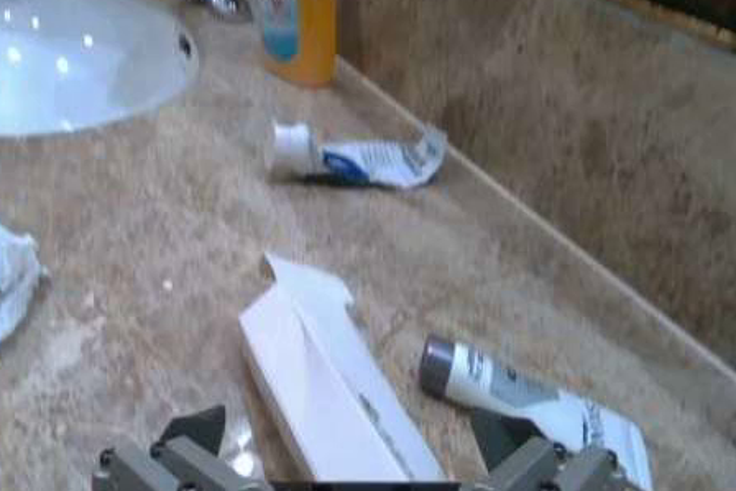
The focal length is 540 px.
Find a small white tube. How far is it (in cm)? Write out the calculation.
Location: (457, 373)
Edges: (423, 357), (648, 460)
Span in pixels = √((648 − 423)² + (460 − 357)²) = 247 px
True span ≈ 11.7 cm
Distance = focal length × true span ÷ span in pixels = 540 × 11.7 ÷ 247 = 25.6 cm
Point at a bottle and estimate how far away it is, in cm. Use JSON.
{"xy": [296, 20], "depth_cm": 51.6}
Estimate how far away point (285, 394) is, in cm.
24.7
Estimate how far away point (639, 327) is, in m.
0.332
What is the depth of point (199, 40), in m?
0.601
